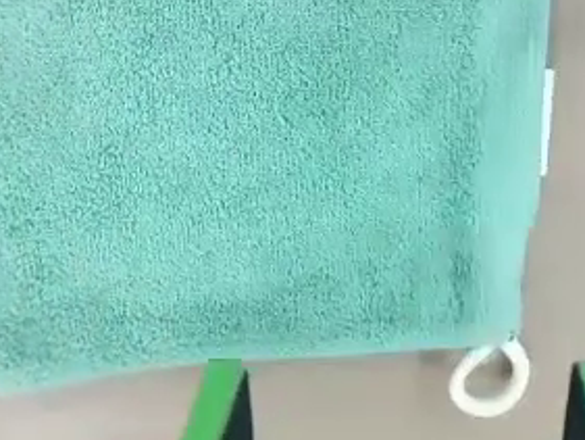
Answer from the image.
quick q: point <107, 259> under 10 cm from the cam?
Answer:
No
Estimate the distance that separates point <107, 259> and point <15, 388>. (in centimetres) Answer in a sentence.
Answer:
Point <107, 259> and point <15, 388> sit about 6.0 cm from each other.
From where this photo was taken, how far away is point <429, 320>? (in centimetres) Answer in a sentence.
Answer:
The distance between the camera and point <429, 320> comes out to 22.4 cm.
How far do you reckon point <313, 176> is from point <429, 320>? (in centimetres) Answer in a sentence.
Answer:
Going straight from point <313, 176> to point <429, 320> covers 5.8 cm.
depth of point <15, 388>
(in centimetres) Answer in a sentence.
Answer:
In camera coordinates, point <15, 388> has a depth of 23.3 cm.
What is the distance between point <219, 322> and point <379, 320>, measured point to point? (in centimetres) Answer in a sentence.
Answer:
The Euclidean distance from point <219, 322> to point <379, 320> measures 4.8 cm.
